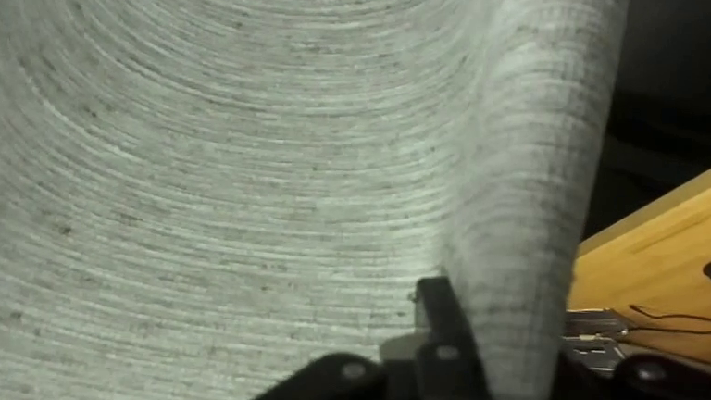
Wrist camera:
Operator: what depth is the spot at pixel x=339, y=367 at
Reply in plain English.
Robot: The distance from the camera to the spot at pixel x=339, y=367 is 11.9cm.
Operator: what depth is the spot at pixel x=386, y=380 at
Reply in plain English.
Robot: The distance from the camera to the spot at pixel x=386, y=380 is 12.4cm.
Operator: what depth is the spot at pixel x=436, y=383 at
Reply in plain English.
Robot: The distance from the camera to the spot at pixel x=436, y=383 is 11.6cm.
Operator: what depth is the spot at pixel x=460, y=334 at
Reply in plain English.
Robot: The distance from the camera to the spot at pixel x=460, y=334 is 13.6cm.
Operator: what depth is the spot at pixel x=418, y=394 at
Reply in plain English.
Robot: The distance from the camera to the spot at pixel x=418, y=394 is 11.3cm.
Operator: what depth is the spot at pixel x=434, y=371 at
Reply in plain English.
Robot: The distance from the camera to the spot at pixel x=434, y=371 is 12.1cm.
